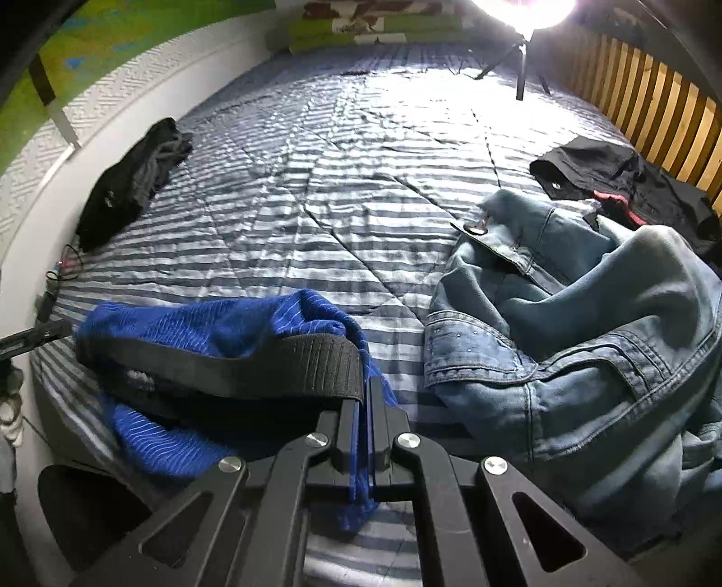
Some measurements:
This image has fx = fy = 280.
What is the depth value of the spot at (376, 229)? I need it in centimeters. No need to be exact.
26 cm
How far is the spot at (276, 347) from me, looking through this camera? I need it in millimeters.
132 mm
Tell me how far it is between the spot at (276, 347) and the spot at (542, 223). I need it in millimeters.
219 mm
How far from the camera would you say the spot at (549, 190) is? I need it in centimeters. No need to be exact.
25 cm
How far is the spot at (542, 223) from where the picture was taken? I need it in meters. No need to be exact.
0.19 m
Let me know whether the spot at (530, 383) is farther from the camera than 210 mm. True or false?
false
